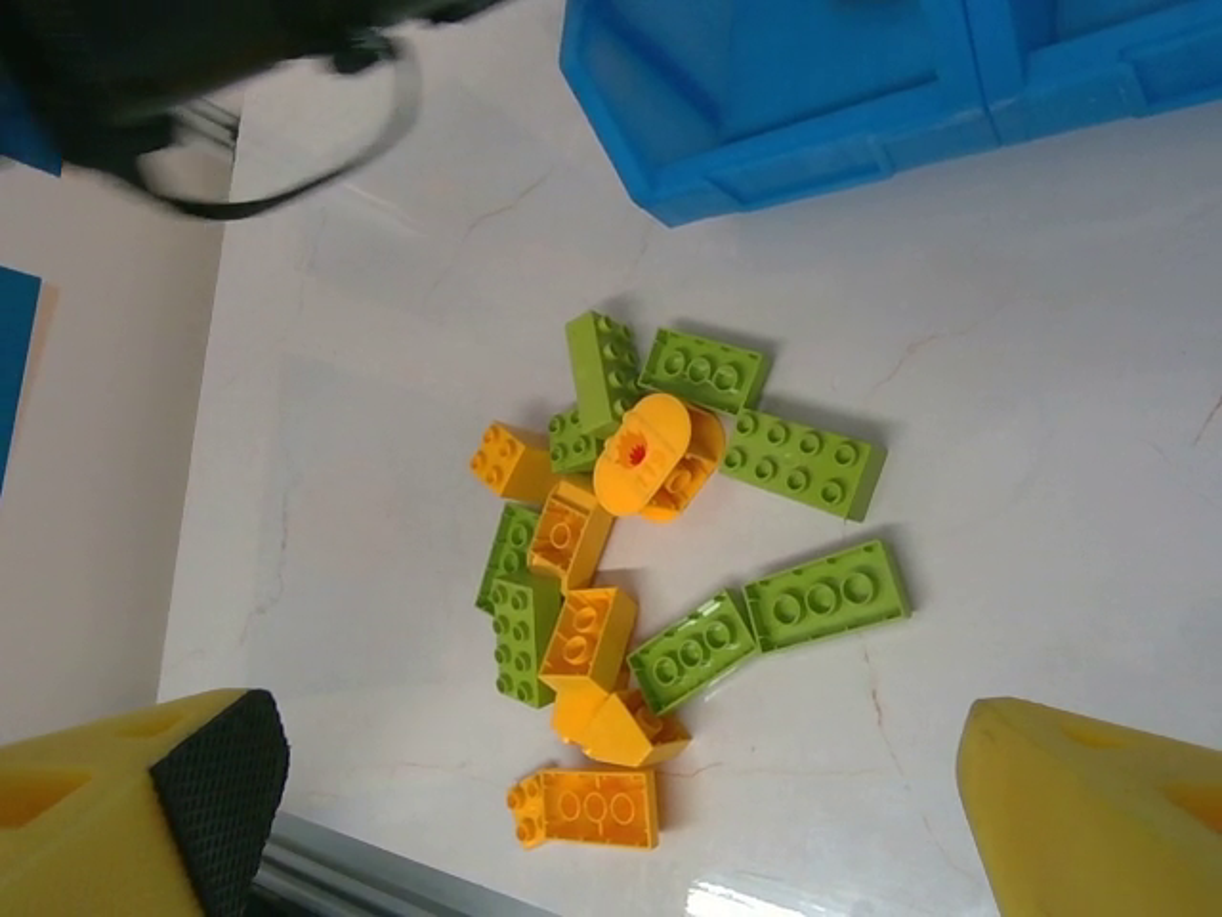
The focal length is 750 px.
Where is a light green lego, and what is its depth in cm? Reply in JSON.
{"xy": [821, 469], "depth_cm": 30.8}
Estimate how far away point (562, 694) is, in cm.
37.4
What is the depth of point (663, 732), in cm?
34.2
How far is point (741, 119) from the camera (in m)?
0.384
